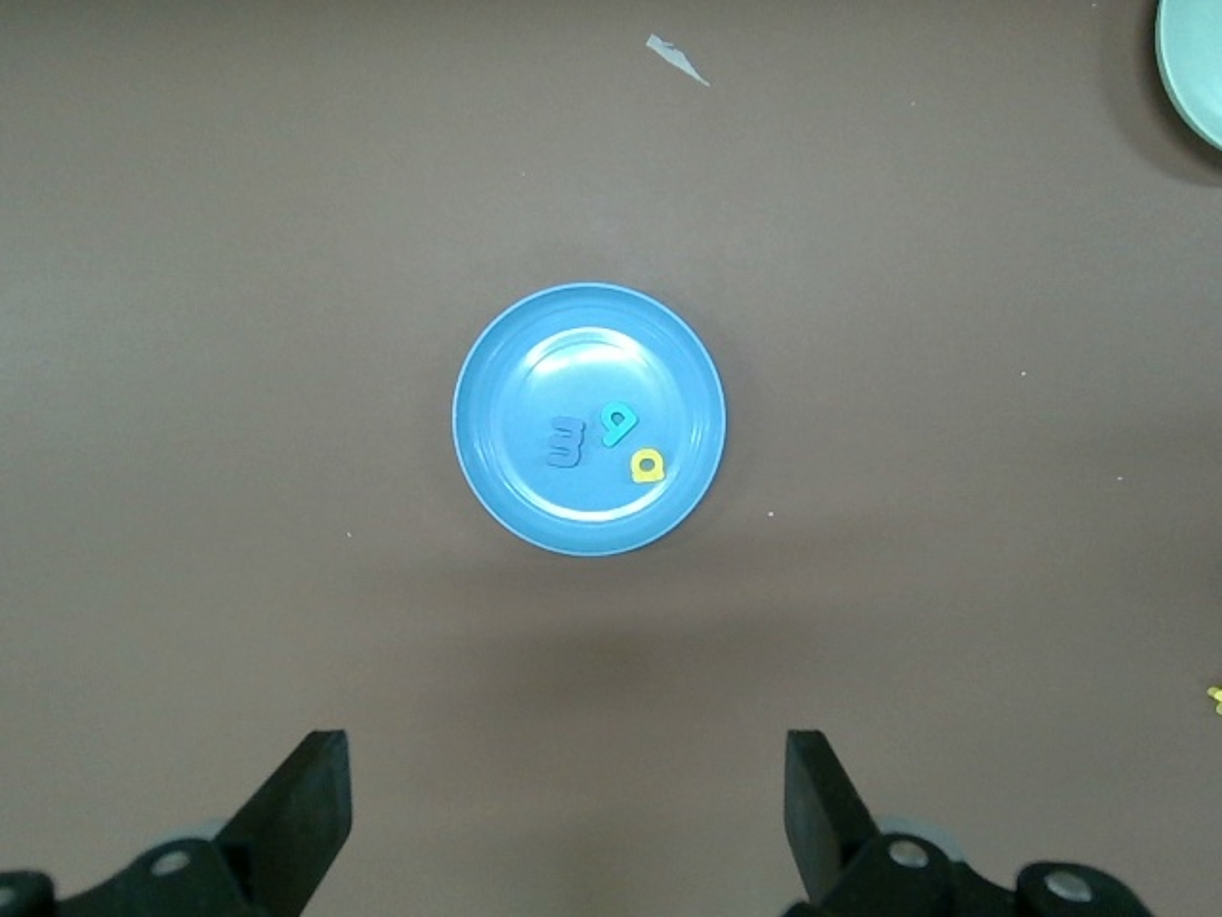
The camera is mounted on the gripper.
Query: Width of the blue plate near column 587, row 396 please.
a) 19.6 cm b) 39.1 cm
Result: a
